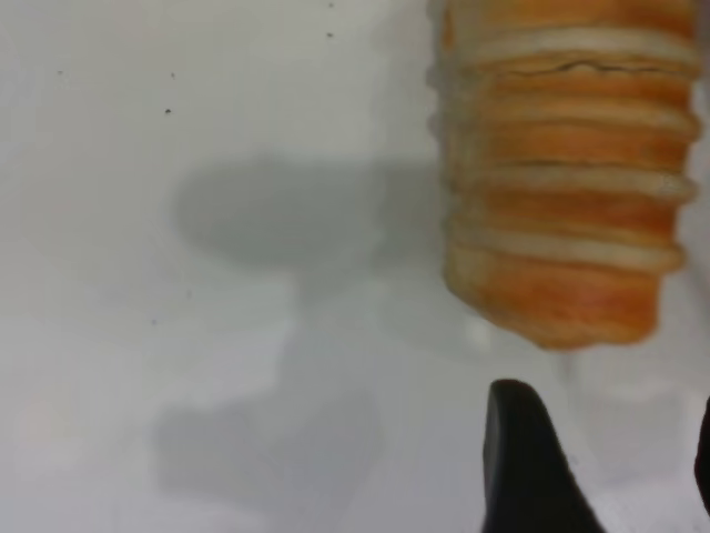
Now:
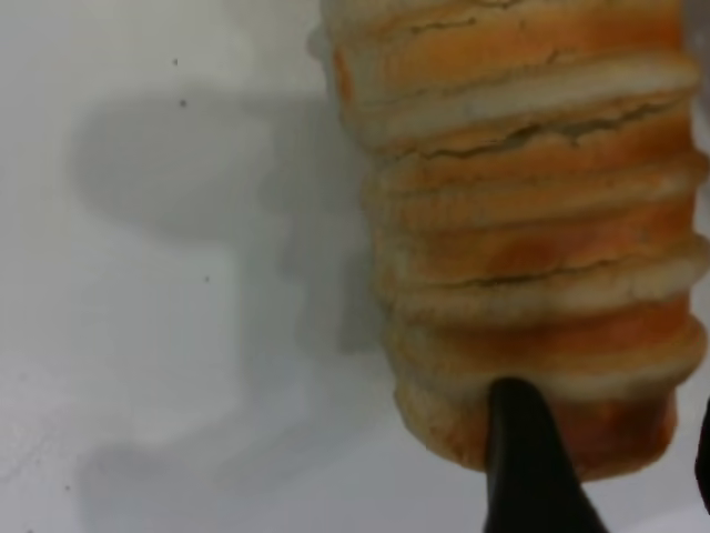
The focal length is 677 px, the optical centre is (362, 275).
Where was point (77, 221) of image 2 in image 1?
[241, 107]
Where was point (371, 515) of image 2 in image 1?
[405, 378]
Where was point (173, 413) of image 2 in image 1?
[276, 263]
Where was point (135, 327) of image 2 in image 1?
[264, 192]
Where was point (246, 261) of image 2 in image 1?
[352, 161]
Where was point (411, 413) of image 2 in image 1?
[454, 275]
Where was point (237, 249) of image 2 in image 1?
[348, 151]
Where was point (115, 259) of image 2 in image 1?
[261, 140]
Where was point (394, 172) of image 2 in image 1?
[477, 91]
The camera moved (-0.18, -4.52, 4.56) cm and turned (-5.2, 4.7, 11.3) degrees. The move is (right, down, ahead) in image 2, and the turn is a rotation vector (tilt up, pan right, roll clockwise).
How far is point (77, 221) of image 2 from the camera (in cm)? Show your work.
Same point in image 1: (241, 107)
Lens distortion: small
Corrected for the turn = (241, 107) rotated by (5.2, -4.7, -11.3) degrees = (141, 70)
Shift in y = 70 − 221 = -151 px
Pixels from centre = 70 − 275 = -205 px
Depth = (focal length × move down − pixels from centre × move ahead) / shift = (677 × (-4.52) − (-205) × 4.56) / (-151) = (-3060.04 − (-934.8)) / (-151) = -2125.24 / (-151) = 14.1 cm
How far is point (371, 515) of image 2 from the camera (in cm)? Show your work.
Same point in image 1: (405, 378)
Lens distortion: small
Corrected for the turn = (405, 378) rotated by (5.2, -4.7, -11.3) degrees = (363, 311)
Shift in y = 311 − 515 = -204 px
Pixels from centre = 311 − 275 = 36 px
Depth = (focal length × move down − pixels from centre × move ahead) / shift = (677 × (-4.52) − 36 × 4.56) / (-204) = (-3060.04 − 164.16) / (-204) = -3224.2 / (-204) = 15.8 cm
